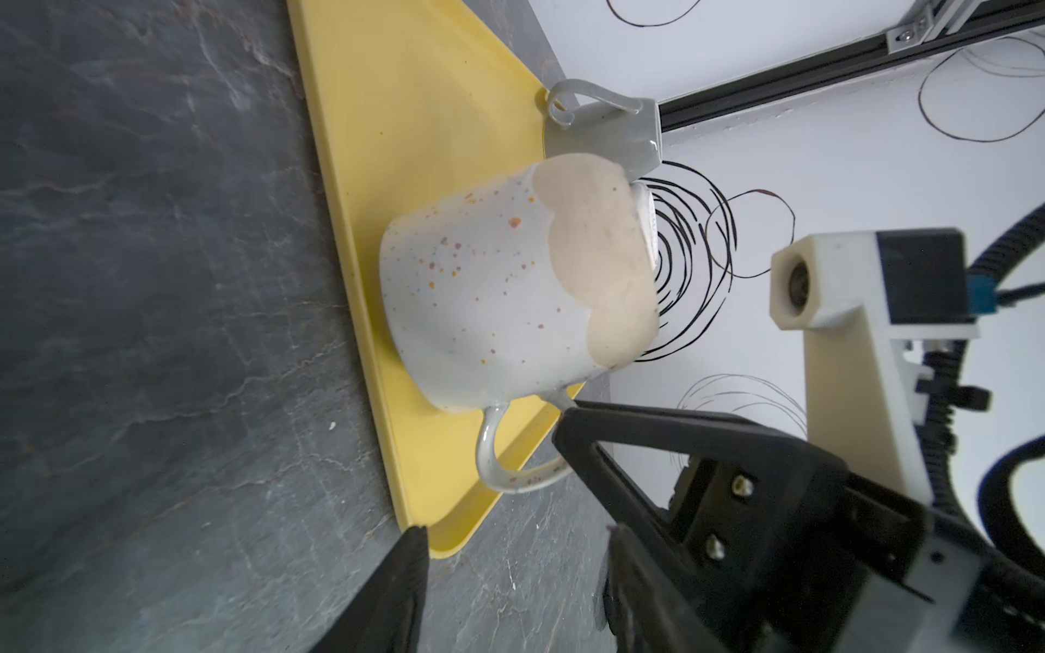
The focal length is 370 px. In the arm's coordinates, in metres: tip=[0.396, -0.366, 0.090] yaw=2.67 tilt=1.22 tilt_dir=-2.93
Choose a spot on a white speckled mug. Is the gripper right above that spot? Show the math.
White speckled mug: pixel (520, 293)
Going straight down, the gripper lands at: (304, 508)
Gap right in the picture ≈ 0.016 m
Gap up in the picture ≈ 0.067 m
Picture right, in the arm's axes = (cos(yaw), sin(yaw)) = (cos(2.67), sin(2.67)) = (-0.891, 0.454)
Picture up, in the arm's axes = (-sin(yaw), cos(yaw)) = (-0.454, -0.891)
Move = gap right × picture right + gap up × picture up = 0.016 × (-0.891, 0.454) + 0.067 × (-0.454, -0.891) = (-0.045, -0.052) m
New position = tip + move = (0.396, -0.366) + (-0.045, -0.052) = (0.351, -0.418) m
Length of the move = √((-0.045)² + (-0.052)²) = 0.069 m
Lined up (within 0.02 m)? 0.069 ≥ 0.02, so no
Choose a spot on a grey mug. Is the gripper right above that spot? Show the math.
Grey mug: pixel (615, 128)
Going straight down, the gripper lands at: (304, 508)
Gap right in the picture ≈ 0.216 m
Gap up in the picture ≈ 0.261 m
Picture right, in the arm's axes = (cos(yaw), sin(yaw)) = (cos(2.67), sin(2.67)) = (-0.891, 0.454)
Picture up, in the arm's axes = (-sin(yaw), cos(yaw)) = (-0.454, -0.891)
Move = gap right × picture right + gap up × picture up = 0.216 × (-0.891, 0.454) + 0.261 × (-0.454, -0.891) = (-0.311, -0.134) m
New position = tip + move = (0.396, -0.366) + (-0.311, -0.134) = (0.085, -0.500) m
Length of the move = √((-0.311)² + (-0.134)²) = 0.339 m
Lined up (within 0.02 m)? 0.339 ≥ 0.02, so no
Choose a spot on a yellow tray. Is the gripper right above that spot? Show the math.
Yellow tray: pixel (422, 93)
Going straight down, the gripper lands at: (304, 508)
Gap right in the picture ≈ 0.043 m
Gap up in the picture ≈ 0.184 m
Picture right, in the arm's axes = (cos(yaw), sin(yaw)) = (cos(2.67), sin(2.67)) = (-0.891, 0.454)
Picture up, in the arm's axes = (-sin(yaw), cos(yaw)) = (-0.454, -0.891)
Move = gap right × picture right + gap up × picture up = 0.043 × (-0.891, 0.454) + 0.184 × (-0.454, -0.891) = (-0.122, -0.144) m
New position = tip + move = (0.396, -0.366) + (-0.122, -0.144) = (0.274, -0.510) m
Length of the move = √((-0.122)² + (-0.144)²) = 0.189 m
Lined up (within 0.02 m)? 0.189 ≥ 0.02, so no
